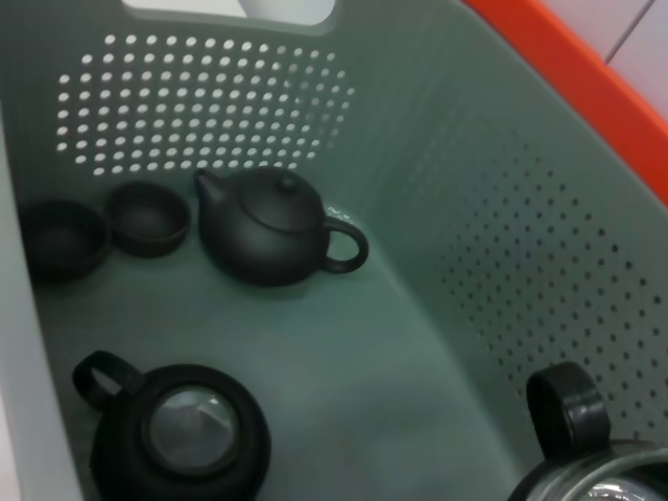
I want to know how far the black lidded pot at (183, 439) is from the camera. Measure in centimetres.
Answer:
Estimated at 27.6 centimetres.
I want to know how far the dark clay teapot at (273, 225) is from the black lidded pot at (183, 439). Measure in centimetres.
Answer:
About 12.6 centimetres, straight-line.
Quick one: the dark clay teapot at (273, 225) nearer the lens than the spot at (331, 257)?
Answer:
Yep.
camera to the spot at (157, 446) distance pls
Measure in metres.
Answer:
Around 0.270 metres.
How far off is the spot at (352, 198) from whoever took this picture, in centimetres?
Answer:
43.7 centimetres from the camera.
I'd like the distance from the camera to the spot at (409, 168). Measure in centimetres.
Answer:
It's about 40.2 centimetres away.
